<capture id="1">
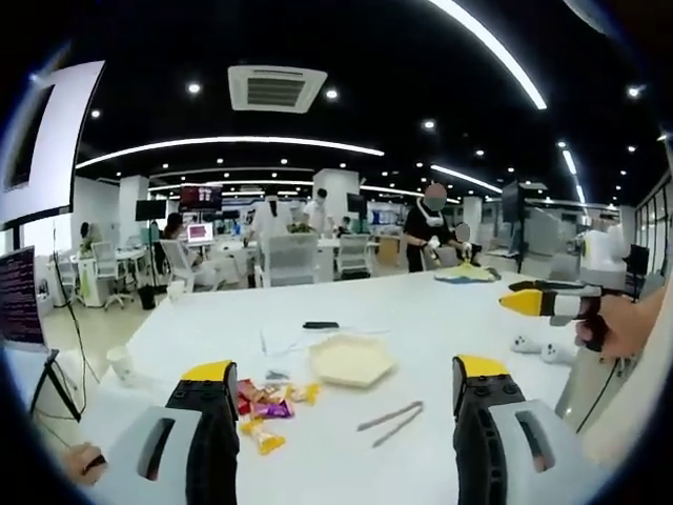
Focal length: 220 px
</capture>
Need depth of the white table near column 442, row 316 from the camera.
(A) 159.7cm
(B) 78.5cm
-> B
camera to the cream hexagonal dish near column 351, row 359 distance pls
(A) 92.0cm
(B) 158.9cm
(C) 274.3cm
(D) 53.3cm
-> D
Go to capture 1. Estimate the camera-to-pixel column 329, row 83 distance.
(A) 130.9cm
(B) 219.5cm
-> B
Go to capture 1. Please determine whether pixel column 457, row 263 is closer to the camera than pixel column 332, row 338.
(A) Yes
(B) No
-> B
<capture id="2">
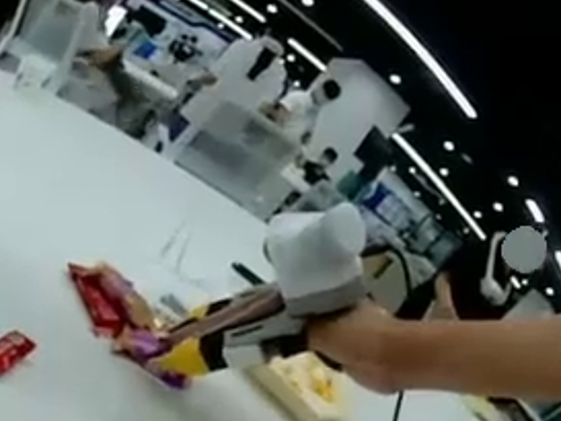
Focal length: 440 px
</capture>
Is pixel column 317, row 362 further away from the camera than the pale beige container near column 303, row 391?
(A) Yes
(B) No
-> A
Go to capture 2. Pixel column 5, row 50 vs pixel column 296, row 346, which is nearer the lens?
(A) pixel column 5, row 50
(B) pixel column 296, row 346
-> B
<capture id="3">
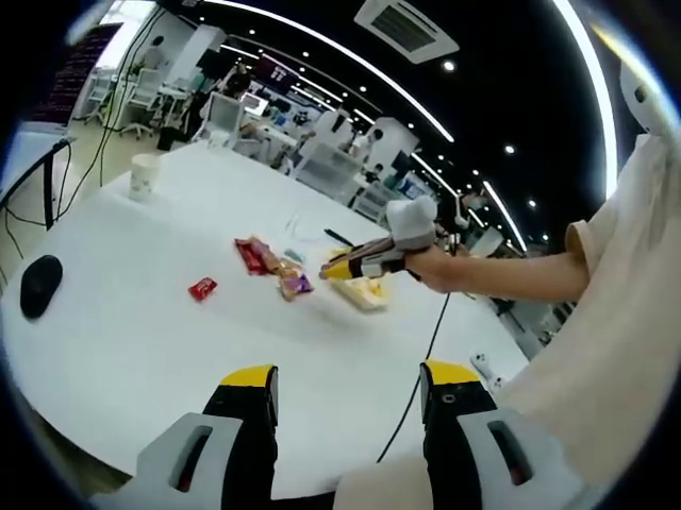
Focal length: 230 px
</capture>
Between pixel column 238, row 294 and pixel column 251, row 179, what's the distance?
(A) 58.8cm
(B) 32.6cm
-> A
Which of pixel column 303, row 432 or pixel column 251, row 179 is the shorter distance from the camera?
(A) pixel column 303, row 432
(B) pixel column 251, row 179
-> A
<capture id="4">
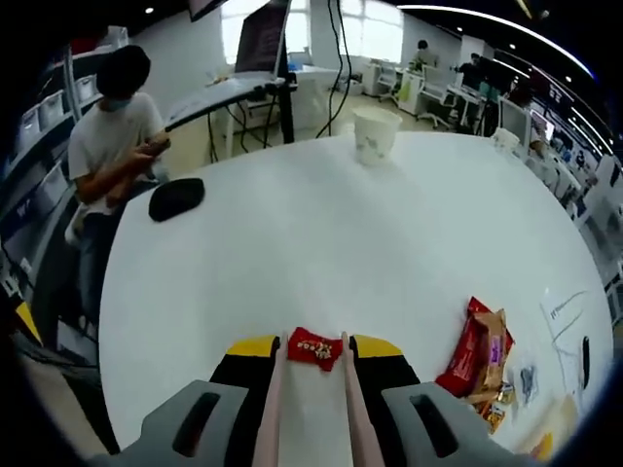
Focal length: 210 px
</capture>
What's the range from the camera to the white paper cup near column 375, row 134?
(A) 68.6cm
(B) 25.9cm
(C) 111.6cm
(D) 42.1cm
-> B
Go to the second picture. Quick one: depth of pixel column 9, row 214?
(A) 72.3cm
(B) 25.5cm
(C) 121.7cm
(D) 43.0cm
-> D
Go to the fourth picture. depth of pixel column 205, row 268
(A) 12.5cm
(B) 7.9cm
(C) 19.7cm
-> C
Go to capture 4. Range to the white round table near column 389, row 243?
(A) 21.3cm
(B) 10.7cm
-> A
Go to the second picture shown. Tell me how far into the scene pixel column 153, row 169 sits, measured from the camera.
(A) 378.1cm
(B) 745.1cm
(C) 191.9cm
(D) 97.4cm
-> D
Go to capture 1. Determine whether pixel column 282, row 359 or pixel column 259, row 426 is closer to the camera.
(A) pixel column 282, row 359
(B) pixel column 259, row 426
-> B
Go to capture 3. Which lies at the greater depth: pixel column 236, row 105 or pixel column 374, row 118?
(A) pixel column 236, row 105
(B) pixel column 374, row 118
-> B
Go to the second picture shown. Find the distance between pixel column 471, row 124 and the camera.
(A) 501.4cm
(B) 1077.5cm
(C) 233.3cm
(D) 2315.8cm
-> A
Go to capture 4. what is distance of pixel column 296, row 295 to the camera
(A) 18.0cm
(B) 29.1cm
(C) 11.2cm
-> A
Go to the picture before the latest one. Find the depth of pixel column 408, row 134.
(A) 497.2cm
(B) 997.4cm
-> A
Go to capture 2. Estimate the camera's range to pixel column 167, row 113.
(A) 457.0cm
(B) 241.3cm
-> B
